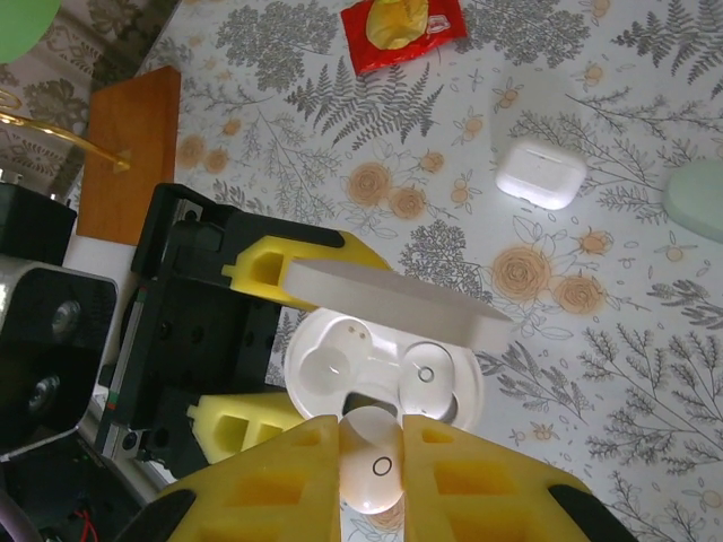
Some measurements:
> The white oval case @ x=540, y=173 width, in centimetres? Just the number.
5.7
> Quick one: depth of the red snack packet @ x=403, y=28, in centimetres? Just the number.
38.6
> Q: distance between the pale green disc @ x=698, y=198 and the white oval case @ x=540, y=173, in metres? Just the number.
0.095
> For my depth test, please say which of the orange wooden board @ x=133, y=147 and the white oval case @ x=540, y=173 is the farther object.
orange wooden board
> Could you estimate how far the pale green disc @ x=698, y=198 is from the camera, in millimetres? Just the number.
270
